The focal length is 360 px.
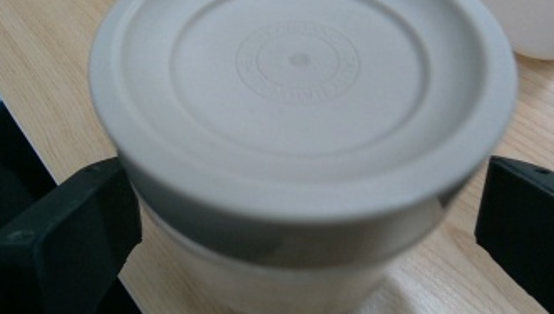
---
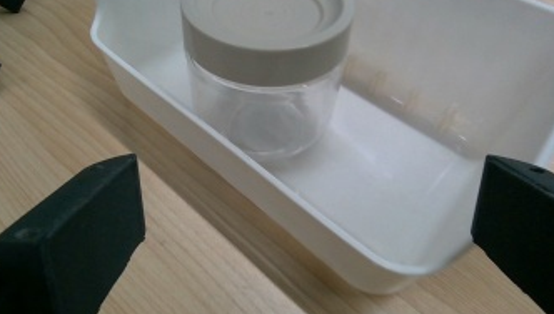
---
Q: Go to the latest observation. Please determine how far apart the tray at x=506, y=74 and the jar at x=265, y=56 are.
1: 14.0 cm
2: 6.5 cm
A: 1
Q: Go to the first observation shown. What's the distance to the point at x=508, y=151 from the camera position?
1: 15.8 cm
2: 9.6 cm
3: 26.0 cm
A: 1
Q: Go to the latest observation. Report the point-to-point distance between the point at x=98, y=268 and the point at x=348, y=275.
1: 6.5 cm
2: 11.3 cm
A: 2
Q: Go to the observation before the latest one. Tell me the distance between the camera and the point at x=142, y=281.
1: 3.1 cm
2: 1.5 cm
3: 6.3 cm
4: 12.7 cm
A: 4
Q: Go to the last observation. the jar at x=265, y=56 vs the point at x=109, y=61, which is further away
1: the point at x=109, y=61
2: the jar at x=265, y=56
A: 1
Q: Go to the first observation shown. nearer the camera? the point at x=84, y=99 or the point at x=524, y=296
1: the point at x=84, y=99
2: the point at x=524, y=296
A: 2
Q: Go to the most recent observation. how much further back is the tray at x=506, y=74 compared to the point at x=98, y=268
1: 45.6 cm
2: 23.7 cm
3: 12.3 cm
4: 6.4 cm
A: 3
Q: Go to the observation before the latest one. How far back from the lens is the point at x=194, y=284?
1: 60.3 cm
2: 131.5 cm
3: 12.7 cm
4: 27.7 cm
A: 3
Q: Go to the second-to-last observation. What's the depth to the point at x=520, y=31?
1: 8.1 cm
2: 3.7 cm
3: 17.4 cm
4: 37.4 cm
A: 3
